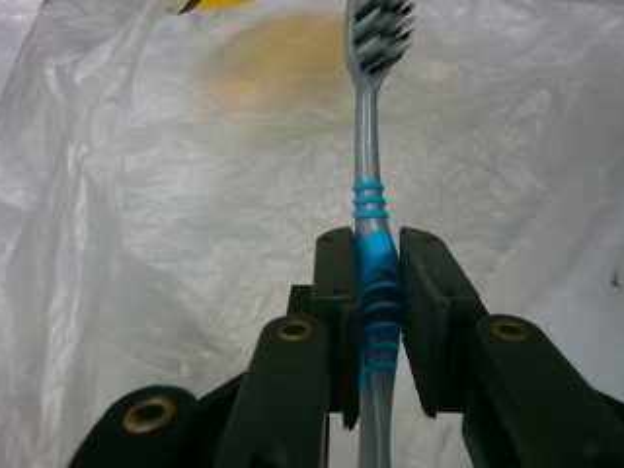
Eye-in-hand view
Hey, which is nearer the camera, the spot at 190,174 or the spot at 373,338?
I'd say the spot at 373,338.
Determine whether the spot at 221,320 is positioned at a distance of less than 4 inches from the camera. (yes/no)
no
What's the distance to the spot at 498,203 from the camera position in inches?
It's 8.5 inches away.
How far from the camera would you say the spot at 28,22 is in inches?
The depth is 12.0 inches.
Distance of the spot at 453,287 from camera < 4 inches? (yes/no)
yes
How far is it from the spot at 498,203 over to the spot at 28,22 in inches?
They're about 13.2 inches apart.
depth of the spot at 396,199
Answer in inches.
Around 8.8 inches.
